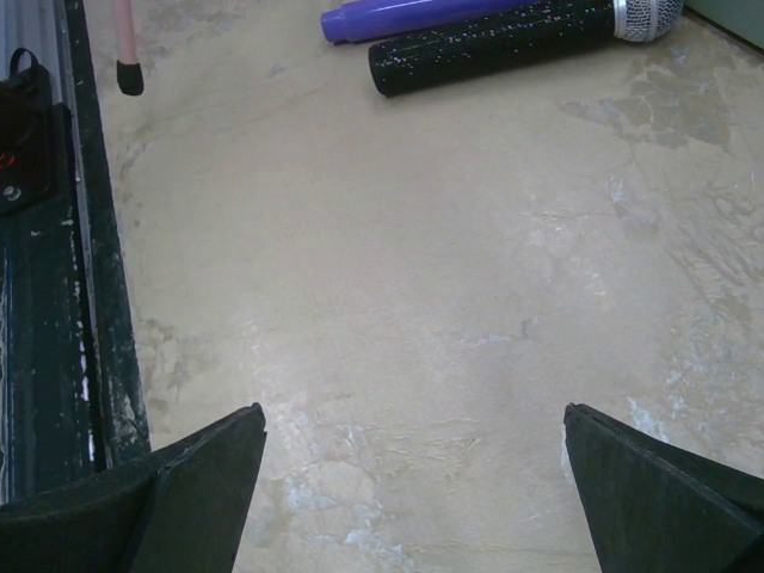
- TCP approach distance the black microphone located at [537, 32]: 0.33 m
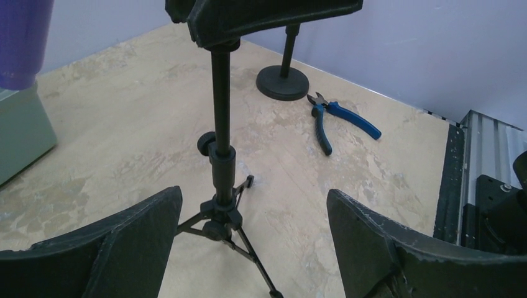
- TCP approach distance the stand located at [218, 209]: 0.03 m
